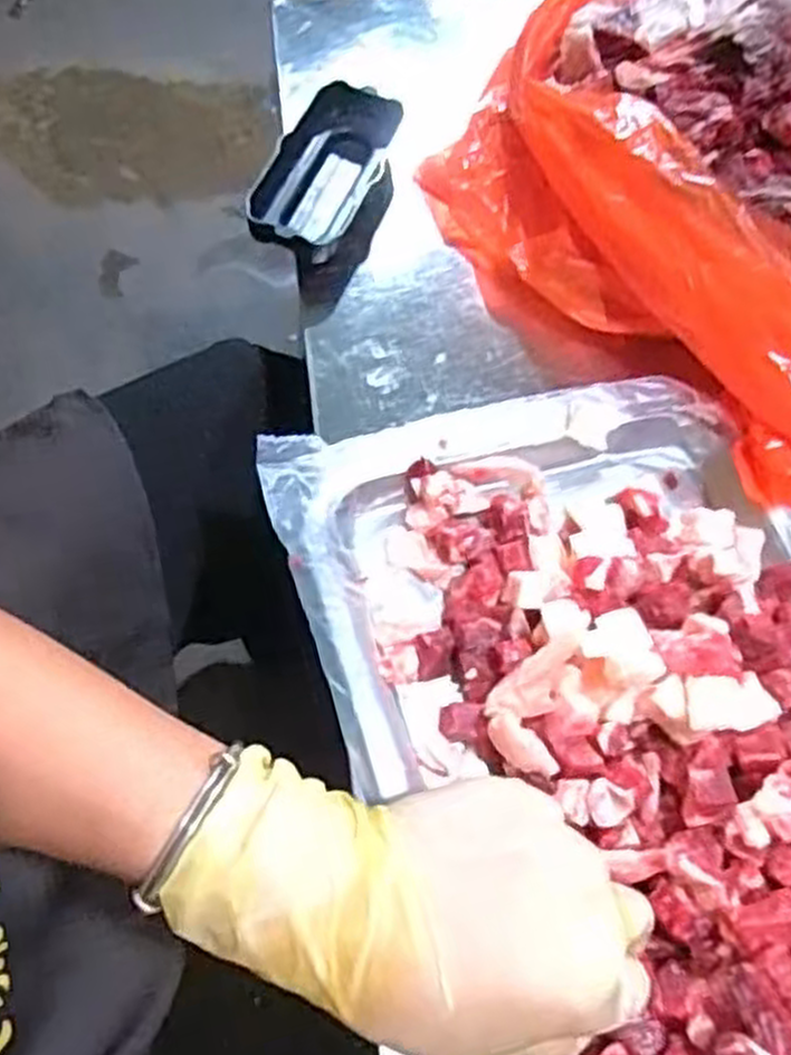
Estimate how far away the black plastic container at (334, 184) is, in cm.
46.7
